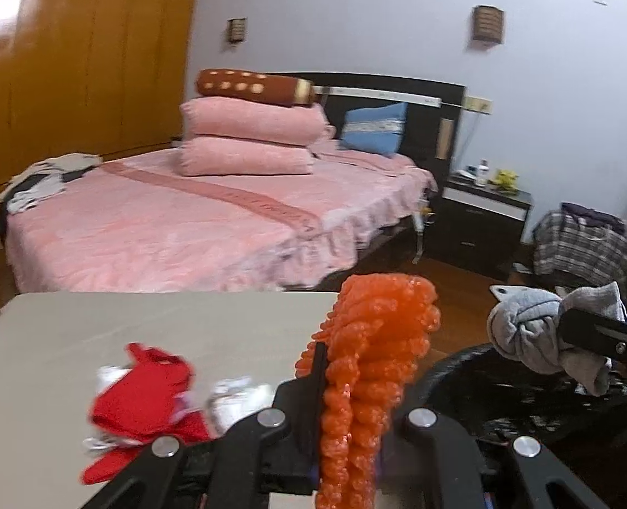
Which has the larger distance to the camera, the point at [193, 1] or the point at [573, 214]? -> The point at [193, 1].
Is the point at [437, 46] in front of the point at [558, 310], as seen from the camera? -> No.
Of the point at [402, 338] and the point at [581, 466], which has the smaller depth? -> The point at [402, 338].
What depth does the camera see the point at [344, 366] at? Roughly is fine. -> Approximately 85 millimeters.
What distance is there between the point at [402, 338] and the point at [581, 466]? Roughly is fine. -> Approximately 447 millimeters.
